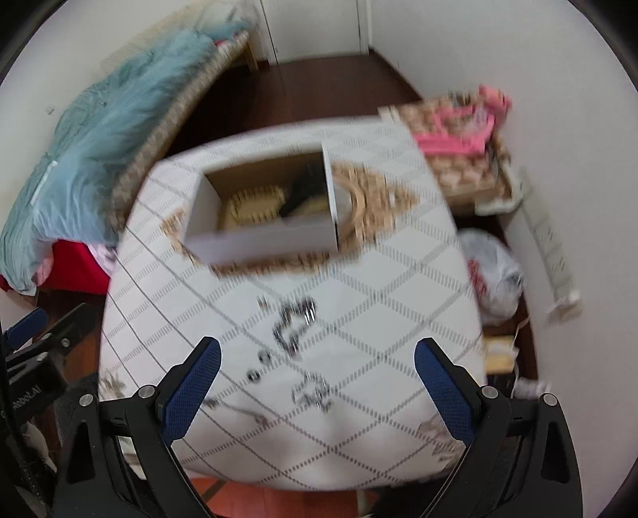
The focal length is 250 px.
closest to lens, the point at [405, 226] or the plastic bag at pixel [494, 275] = The point at [405, 226].
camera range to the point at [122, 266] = 35 centimeters.
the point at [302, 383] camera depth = 25 centimeters.
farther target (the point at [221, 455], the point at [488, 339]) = The point at [488, 339].
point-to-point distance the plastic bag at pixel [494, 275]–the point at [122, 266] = 84 centimeters.
